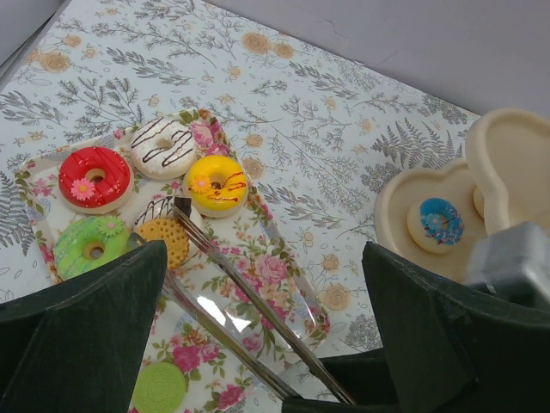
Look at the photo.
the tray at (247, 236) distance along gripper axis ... 131 mm.
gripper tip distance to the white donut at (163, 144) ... 251 mm.
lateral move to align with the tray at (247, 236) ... Left 22 mm.
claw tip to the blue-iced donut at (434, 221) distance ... 314 mm.
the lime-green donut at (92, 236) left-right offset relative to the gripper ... Left 157 mm.
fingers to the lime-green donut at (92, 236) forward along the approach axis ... 91 mm.
